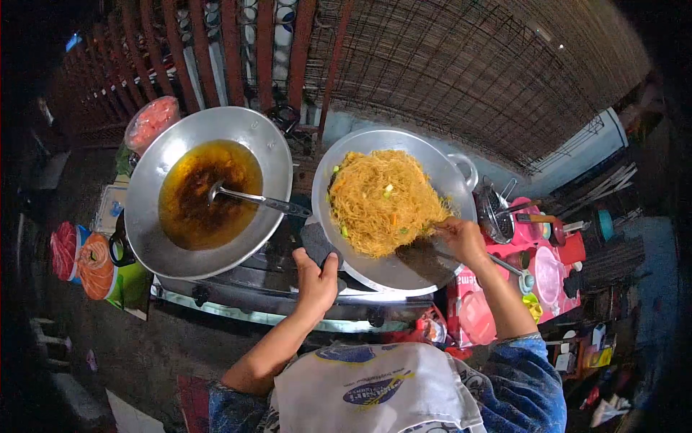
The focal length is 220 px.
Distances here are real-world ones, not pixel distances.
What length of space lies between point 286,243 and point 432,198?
34.9 centimetres

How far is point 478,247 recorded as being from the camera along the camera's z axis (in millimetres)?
335

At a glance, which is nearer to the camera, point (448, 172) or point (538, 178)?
point (448, 172)

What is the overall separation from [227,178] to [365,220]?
0.322 meters

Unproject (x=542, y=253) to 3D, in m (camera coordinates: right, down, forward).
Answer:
(0.837, 0.130, 0.718)

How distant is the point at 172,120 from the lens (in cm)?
59.3

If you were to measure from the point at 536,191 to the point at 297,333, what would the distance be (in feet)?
7.488

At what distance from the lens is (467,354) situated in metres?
0.600

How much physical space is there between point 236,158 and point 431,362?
0.535 m

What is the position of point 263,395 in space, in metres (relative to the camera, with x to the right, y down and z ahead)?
(-0.134, 0.251, 0.234)

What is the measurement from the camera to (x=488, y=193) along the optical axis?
70.3 centimetres

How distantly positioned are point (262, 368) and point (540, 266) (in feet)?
3.446

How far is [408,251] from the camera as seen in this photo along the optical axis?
0.488 meters

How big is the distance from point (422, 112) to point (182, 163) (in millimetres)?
1238

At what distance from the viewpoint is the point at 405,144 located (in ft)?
1.718

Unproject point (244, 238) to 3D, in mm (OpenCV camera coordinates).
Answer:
(-205, 25, 379)

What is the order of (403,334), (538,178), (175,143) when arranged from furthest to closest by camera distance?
(538,178) > (403,334) > (175,143)

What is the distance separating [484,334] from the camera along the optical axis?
559 millimetres

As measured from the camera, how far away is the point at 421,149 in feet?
1.749

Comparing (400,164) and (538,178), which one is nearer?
(400,164)

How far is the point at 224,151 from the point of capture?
435 millimetres

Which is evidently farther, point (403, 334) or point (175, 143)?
point (403, 334)

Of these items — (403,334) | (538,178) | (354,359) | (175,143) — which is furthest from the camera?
(538,178)
